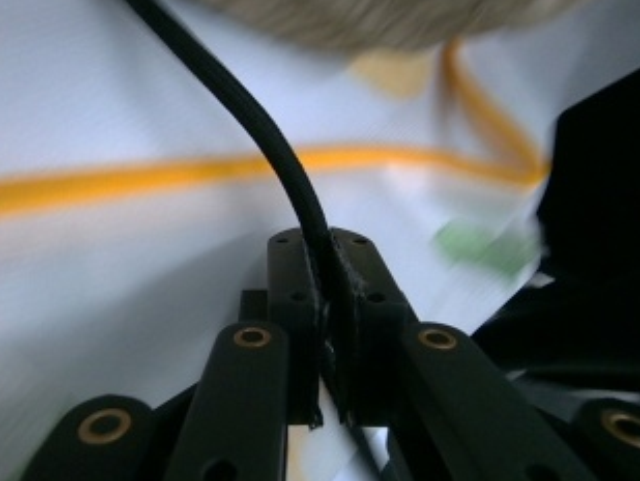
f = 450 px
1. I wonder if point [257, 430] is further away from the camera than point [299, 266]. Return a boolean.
False
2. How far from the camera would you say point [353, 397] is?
3.2 inches.
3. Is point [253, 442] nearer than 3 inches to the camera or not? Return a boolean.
True
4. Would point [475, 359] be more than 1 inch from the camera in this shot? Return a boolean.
True
